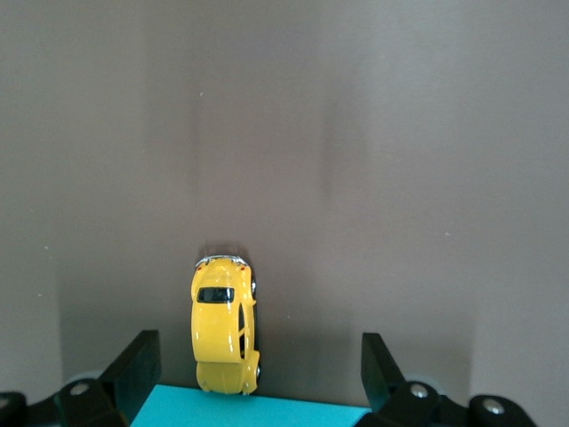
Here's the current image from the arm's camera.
What's the distance to the surface at (x=185, y=17) from the camera position, in inches? Return JSON.
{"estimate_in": 9.7}
From the camera, how far is the surface at (x=108, y=197), in inches? Return JSON.
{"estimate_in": 10.7}
Is the surface at (x=425, y=70) more than 20 inches from where the picture was taken? Return JSON.
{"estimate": false}
Please report the distance between the lens and the surface at (x=60, y=202). Report lengths in inches. Return JSON.
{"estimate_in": 10.9}
Depth to the surface at (x=408, y=59), please. Report lengths in inches. Return JSON.
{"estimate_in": 9.2}
I'd like the distance from the camera to the surface at (x=155, y=88). Report lengths in inches. Return JSON.
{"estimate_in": 10.0}
